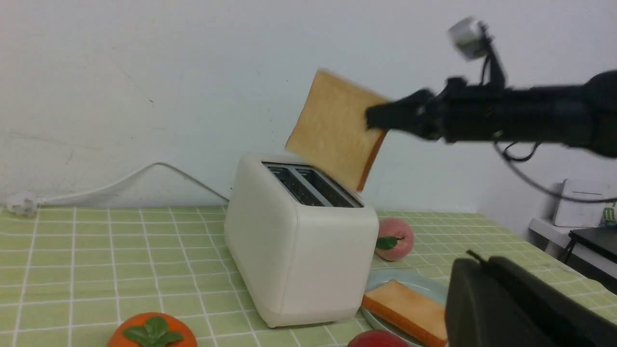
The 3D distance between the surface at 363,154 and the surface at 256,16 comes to three hundred fifty-seven millimetres.
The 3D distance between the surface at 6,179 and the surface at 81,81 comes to one hundred eighty-four millimetres.
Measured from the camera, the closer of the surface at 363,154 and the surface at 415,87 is the surface at 363,154.
